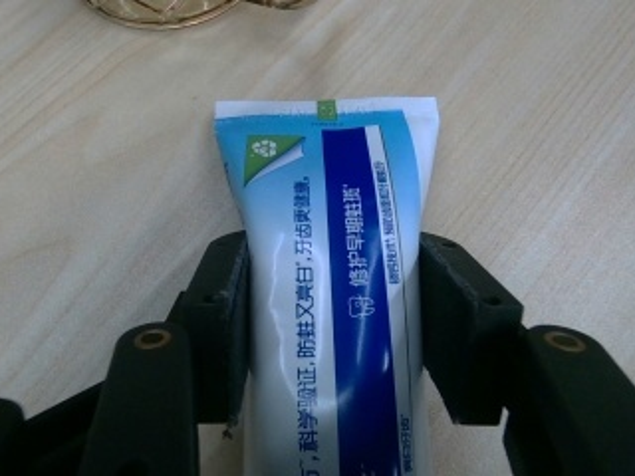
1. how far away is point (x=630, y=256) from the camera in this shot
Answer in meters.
0.120 meters
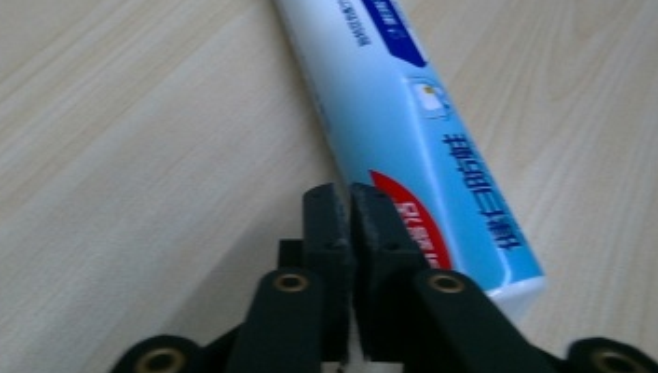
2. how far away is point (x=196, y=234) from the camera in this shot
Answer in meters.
0.118 meters
